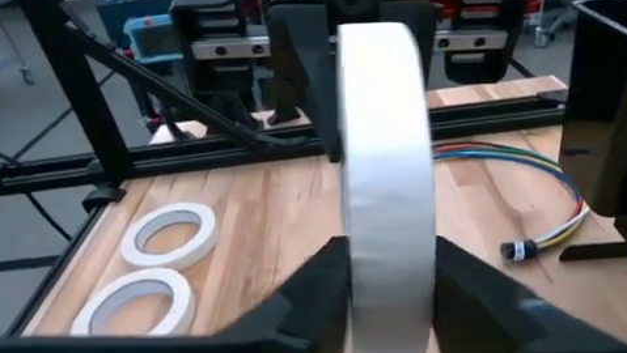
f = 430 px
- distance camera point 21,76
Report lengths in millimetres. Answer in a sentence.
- From the lens, point 21,76 is about 4227 mm away.
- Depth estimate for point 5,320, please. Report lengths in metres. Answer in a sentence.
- From where the picture was taken, point 5,320 is about 1.722 m away.
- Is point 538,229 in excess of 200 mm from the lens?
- yes
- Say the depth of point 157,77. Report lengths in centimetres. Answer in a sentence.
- In camera coordinates, point 157,77 has a depth of 60.5 cm.
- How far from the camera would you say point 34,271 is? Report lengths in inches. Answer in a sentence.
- The range from the camera to point 34,271 is 76.4 in.
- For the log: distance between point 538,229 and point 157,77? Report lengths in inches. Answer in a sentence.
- The direct distance between point 538,229 and point 157,77 works out to 20.8 in.
